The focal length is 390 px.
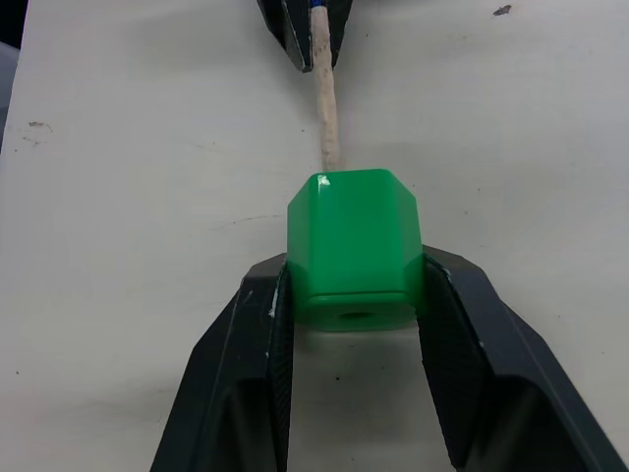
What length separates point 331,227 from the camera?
0.08 meters

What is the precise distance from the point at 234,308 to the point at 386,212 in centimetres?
3.6

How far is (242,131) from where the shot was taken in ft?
0.39

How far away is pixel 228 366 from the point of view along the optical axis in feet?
0.20

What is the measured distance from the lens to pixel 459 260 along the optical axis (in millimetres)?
81

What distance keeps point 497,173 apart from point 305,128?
0.197 ft

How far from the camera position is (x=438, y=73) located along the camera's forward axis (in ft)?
0.42

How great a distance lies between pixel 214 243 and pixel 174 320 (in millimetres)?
23

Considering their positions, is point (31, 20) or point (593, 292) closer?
point (593, 292)

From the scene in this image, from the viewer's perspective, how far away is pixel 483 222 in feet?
0.36

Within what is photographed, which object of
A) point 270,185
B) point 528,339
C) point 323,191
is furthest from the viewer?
point 270,185

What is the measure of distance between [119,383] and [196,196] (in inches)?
2.12

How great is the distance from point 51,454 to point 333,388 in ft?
0.23

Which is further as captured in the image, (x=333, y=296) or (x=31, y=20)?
(x=31, y=20)

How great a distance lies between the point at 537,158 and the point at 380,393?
0.08 meters

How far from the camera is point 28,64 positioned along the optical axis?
0.425ft

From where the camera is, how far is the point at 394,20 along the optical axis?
0.13 metres

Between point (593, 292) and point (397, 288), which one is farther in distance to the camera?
point (593, 292)

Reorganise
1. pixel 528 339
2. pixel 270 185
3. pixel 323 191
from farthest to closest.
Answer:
pixel 270 185, pixel 323 191, pixel 528 339

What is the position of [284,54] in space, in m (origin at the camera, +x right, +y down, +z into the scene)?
(-0.010, -0.060, 0.128)

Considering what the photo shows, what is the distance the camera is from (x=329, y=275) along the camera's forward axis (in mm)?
76

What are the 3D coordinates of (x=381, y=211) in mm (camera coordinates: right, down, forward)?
(14, -4, 80)

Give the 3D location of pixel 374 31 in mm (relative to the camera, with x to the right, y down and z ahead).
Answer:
(21, -69, 131)
